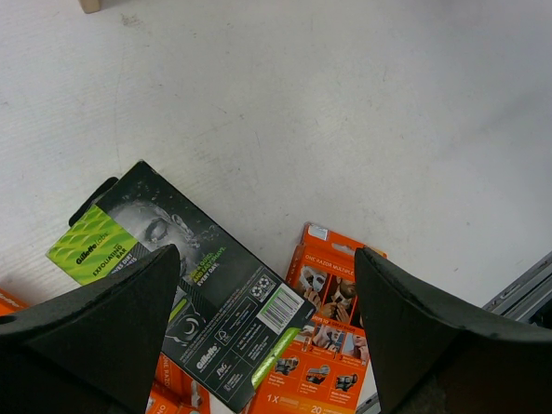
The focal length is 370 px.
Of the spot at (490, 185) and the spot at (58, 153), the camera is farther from the spot at (490, 185).
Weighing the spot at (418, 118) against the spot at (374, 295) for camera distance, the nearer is the spot at (374, 295).
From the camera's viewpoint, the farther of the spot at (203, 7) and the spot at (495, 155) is the spot at (495, 155).
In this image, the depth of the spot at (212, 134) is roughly 36 cm.
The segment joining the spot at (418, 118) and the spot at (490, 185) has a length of 13 cm.
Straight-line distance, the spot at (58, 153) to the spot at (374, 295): 30 cm.
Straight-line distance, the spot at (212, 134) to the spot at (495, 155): 35 cm.
